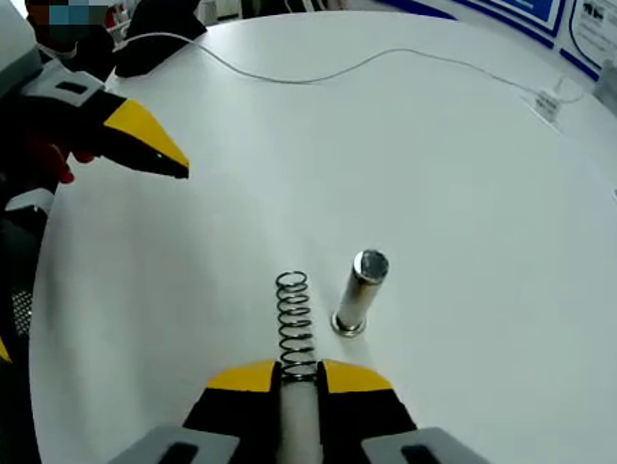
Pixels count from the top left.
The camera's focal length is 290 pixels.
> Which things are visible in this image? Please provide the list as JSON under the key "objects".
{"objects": ["white table", "coiled spring", "metal cylinder with a flanged base", "gripper fingers with yellow tips", "second black and yellow gripper", "thin white cable", "blue and white panels"]}
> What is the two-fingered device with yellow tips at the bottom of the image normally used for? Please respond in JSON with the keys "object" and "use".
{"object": "robotic gripper", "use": "grasping and holding objects"}
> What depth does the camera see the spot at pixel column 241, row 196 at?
Estimated at 0.179 m.
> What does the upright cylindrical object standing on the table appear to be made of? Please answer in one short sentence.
It appears to be made of shiny, silver-coloured metal.
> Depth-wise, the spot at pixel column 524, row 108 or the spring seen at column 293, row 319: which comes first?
The closer one is the spring seen at column 293, row 319.
